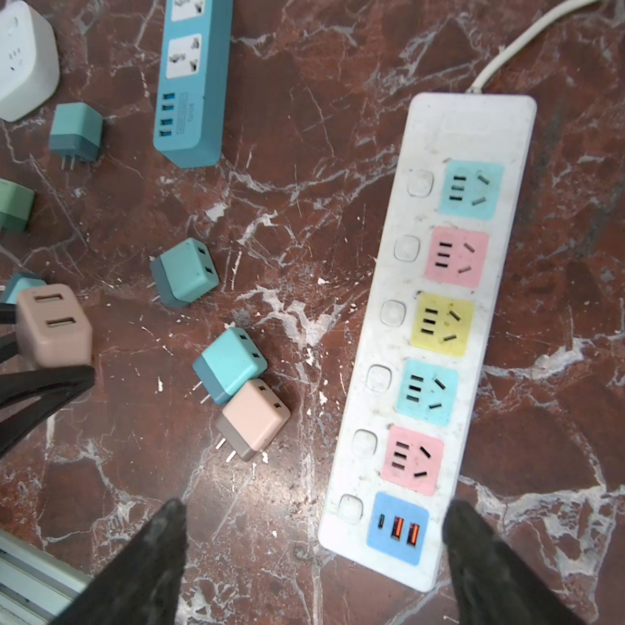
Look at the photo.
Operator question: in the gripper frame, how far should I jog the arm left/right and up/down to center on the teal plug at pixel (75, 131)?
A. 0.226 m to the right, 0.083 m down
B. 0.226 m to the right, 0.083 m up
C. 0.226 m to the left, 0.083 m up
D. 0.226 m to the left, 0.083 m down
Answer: C
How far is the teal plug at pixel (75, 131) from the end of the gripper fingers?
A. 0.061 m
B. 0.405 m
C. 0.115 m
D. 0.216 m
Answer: B
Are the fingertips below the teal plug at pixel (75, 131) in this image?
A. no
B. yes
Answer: B
